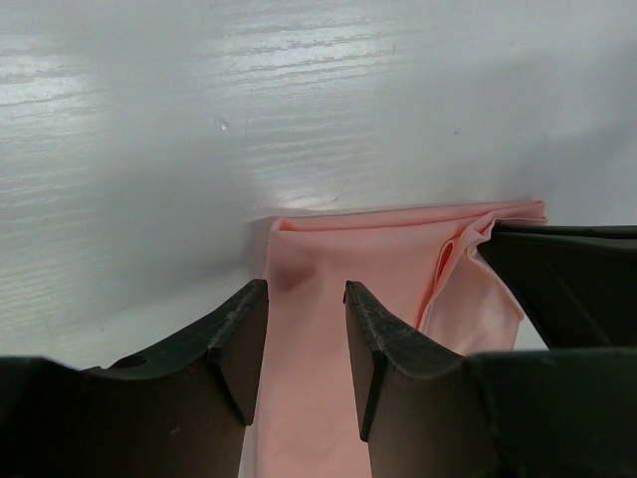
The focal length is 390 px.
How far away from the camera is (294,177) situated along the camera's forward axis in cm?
16.2

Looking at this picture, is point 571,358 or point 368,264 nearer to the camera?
point 571,358

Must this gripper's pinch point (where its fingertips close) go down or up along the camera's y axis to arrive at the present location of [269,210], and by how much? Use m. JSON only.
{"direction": "up", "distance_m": 0.030}

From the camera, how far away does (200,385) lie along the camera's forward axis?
69 mm

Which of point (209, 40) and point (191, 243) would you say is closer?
point (209, 40)

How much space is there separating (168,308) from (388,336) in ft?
0.35

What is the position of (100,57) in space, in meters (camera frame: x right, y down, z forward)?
(-0.070, -0.059, 0.121)

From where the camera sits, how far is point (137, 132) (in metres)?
0.13

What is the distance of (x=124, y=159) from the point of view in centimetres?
13.5

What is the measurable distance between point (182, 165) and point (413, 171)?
0.342 ft

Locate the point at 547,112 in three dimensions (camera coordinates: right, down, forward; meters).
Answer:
(0.122, -0.071, 0.207)

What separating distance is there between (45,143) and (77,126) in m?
0.01

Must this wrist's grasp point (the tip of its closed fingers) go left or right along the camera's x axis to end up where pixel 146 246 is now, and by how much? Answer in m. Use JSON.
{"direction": "left", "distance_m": 0.061}

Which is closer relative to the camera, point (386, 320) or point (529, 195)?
point (386, 320)

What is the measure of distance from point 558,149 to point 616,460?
9.22 inches

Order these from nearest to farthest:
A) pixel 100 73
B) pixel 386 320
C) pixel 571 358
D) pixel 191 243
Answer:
pixel 571 358, pixel 386 320, pixel 100 73, pixel 191 243

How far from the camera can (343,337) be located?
0.20 meters

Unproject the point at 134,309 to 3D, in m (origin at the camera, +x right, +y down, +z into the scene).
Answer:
(-0.074, 0.026, 0.155)

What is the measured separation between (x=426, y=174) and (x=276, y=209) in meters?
0.08

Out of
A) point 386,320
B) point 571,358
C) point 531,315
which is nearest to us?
point 571,358

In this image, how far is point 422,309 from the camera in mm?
218

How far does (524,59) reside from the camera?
0.19 meters

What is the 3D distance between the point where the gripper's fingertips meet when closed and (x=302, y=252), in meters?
0.03

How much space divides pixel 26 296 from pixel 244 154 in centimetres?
9.3

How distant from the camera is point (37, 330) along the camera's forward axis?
14.3cm

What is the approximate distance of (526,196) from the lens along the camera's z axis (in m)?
0.22

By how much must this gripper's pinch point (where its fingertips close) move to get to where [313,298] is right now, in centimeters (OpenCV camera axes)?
(0.2, 0.9, 3.5)
